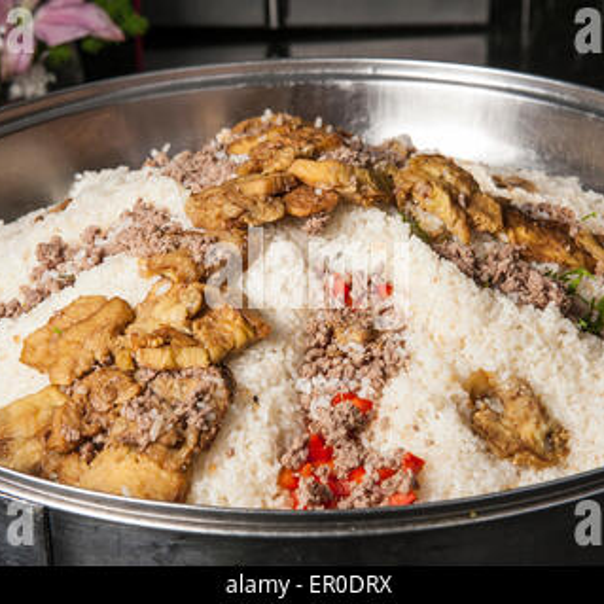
How far is the mound of rice at (271, 364) from me, looking through this camera? A rough figure will do.
Answer: 64 centimetres
What's the depth of the fried meat chunk at (76, 337) in this frame? A rough figure will do.
Answer: 64 centimetres
